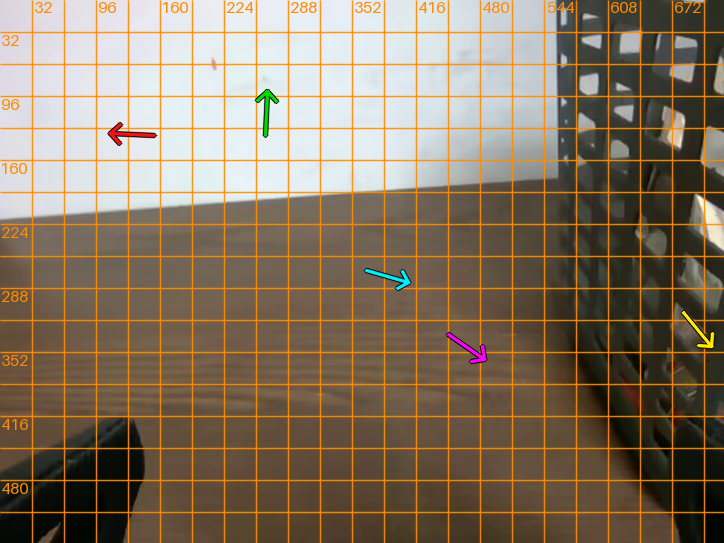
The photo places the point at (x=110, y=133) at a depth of twenty-four inches.
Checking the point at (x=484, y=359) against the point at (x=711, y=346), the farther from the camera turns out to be the point at (x=484, y=359).
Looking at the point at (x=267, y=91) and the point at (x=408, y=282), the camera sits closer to the point at (x=408, y=282).
